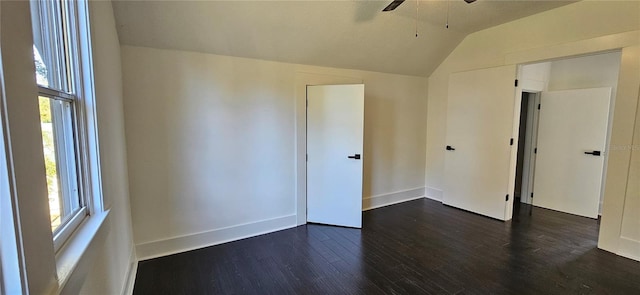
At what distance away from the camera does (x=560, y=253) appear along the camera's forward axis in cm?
285

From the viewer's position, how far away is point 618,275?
2.45m

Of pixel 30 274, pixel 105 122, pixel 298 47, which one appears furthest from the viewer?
pixel 298 47

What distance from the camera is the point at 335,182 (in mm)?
3613

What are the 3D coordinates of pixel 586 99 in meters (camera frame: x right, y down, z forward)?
(3.69, -0.66, 3.86)

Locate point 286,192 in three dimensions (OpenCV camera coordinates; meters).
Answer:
(-0.42, 0.57, 3.52)

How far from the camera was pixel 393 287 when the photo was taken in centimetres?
229

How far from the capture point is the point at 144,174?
2732mm

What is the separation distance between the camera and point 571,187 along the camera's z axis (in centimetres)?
401

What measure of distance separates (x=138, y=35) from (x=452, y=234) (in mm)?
3905

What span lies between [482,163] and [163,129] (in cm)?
407

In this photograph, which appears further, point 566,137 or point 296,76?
point 566,137

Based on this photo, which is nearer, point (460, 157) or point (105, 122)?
point (105, 122)

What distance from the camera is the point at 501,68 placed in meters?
3.66

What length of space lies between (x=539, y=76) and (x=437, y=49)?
1685 mm

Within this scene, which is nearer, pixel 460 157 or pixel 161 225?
pixel 161 225

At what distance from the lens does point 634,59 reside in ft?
8.73

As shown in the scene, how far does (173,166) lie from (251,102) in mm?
1057

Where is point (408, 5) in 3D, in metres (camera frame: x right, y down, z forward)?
(0.93, -1.49, 2.93)

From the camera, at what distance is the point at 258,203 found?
333 cm

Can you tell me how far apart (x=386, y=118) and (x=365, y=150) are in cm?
63

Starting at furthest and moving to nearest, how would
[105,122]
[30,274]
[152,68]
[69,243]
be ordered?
[152,68] → [105,122] → [69,243] → [30,274]

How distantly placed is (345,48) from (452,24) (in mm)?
1411
